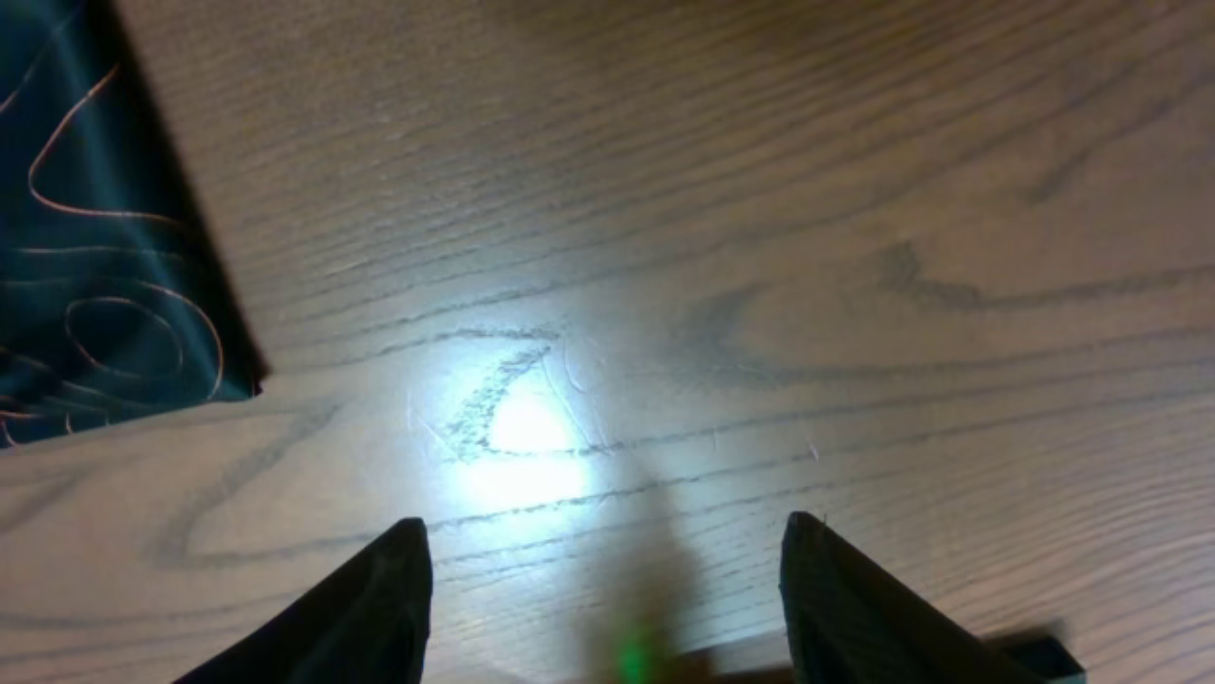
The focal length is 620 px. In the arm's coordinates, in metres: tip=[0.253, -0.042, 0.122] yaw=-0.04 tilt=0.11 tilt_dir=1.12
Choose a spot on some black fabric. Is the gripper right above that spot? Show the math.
Black fabric: at (124, 348)
Where the gripper would land: (587, 317)
Gap right in the image ≈ -0.168 m
Gap up in the image ≈ -0.011 m
Image right, in the arm's axes = (cos(yaw), sin(yaw)) = (cos(-0.04), sin(-0.04)) = (0.999, -0.040)
Image up, in the arm's axes = (-sin(yaw), cos(yaw)) = (0.040, 0.999)
Move = gap right × image right + gap up × image up = -0.168 × (0.999, -0.040) + (-0.011) × (0.040, 0.999) = (-0.168, -0.004) m
Goal = tip + move = (0.253, -0.042) + (-0.168, -0.004) = (0.085, -0.046) m
Distance to move = √((-0.168)² + (-0.004)²) = 0.168 m
Lined up (within 0.02 m)? 0.168 ≥ 0.02, so no
